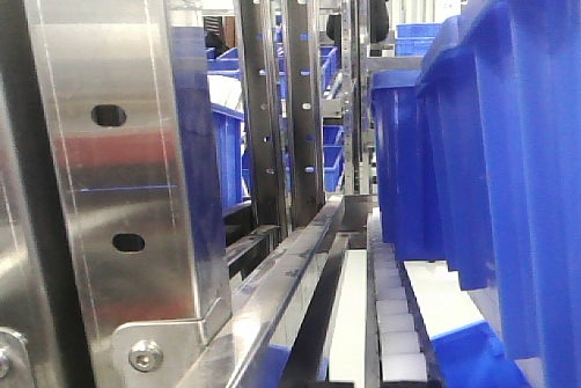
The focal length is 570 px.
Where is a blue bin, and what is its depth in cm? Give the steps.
Pixel: (407, 184)
Opposite edges: (392, 71), (415, 259)
Apparent size = sqrt((415 - 392)^2 + (259 - 71)^2) = 189 px
Actual size ≈ 16.9 cm
Depth = focal length * actual size / apparent size = 570 * 16.9 / 189 = 51.0 cm
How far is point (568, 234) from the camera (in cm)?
19.4
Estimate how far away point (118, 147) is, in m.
0.227
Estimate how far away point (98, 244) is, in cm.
24.0
